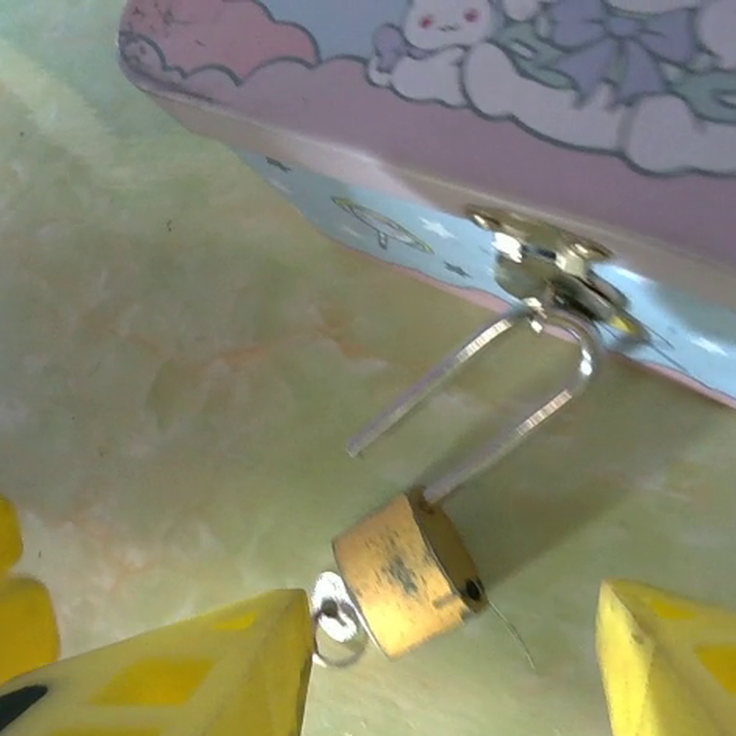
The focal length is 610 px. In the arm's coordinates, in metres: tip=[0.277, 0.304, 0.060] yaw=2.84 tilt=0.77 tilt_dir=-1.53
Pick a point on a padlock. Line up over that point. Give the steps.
Padlock: pixel (403, 572)
Spot straight below the gripper: (519, 592)
Error right in the picture: about -0.021 m
Error up in the picture: about 0.005 m
Picture right, in the arm's axes = (cos(yaw), sin(yaw)) = (cos(2.84), sin(2.84)) = (-0.955, 0.297)
Picture up, in the arm's axes = (-sin(yaw), cos(yaw)) = (-0.297, -0.955)
Move = error right * picture right + error up * picture up = -0.021 * (-0.955, 0.297) + 0.005 * (-0.297, -0.955) = (0.019, -0.011) m
Goal = tip + move = (0.277, 0.304) + (0.019, -0.011) = (0.296, 0.293) m
Length of the move = sqrt(0.019^2 + (-0.011)^2) = 0.022 m
Lined up to begin with (within 0.02 m)? 0.022 >= 0.02, so no
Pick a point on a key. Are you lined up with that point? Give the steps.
Key: pixel (332, 610)
Spot straight below the gripper: (519, 592)
Error right in the picture: about -0.047 m
Error up in the picture: about -0.005 m
Picture right, in the arm's axes = (cos(yaw), sin(yaw)) = (cos(2.84), sin(2.84)) = (-0.955, 0.297)
Picture up, in the arm's axes = (-sin(yaw), cos(yaw)) = (-0.297, -0.955)
Move = error right * picture right + error up * picture up = -0.047 * (-0.955, 0.297) + (-0.005) * (-0.297, -0.955) = (0.046, -0.009) m
Goal = tip + move = (0.277, 0.304) + (0.046, -0.009) = (0.323, 0.295) m
Length of the move = sqrt(0.046^2 + (-0.009)^2) = 0.047 m
Lined up (within 0.02 m)? 0.047 >= 0.02, so no
